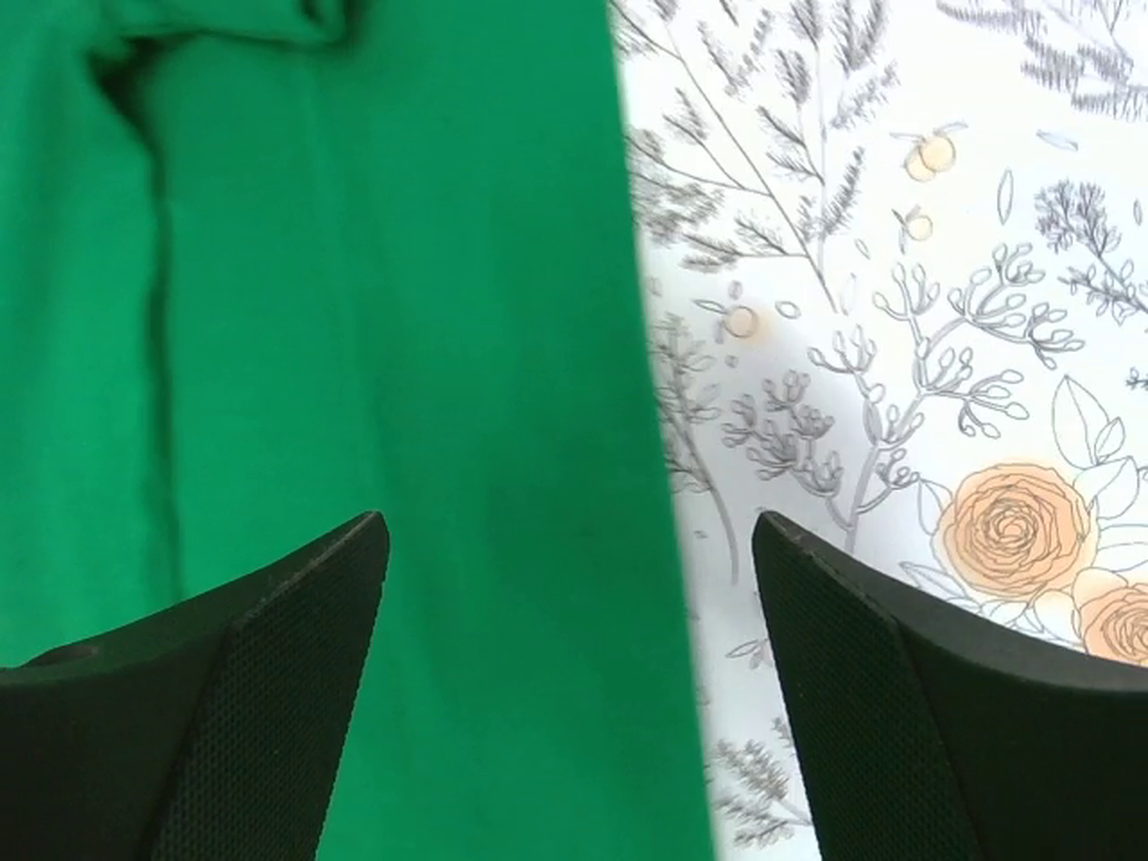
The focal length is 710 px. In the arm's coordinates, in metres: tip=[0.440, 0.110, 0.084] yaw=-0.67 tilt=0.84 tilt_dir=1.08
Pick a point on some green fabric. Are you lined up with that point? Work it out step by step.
Green fabric: pixel (316, 287)
Where the gripper would land, going straight down: (615, 490)
Error right in the image ≈ -0.101 m
Error up in the image ≈ 0.064 m
Image right, in the arm's axes = (cos(yaw), sin(yaw)) = (cos(-0.67), sin(-0.67)) = (0.784, -0.621)
Image up, in the arm's axes = (-sin(yaw), cos(yaw)) = (0.621, 0.784)
Move = error right * image right + error up * image up = -0.101 * (0.784, -0.621) + 0.064 * (0.621, 0.784) = (-0.039, 0.113) m
Goal = tip + move = (0.440, 0.110) + (-0.039, 0.113) = (0.401, 0.223) m
Length of the move = sqrt((-0.039)^2 + 0.113^2) = 0.120 m
Lined up (within 0.02 m)? 0.120 >= 0.02, so no
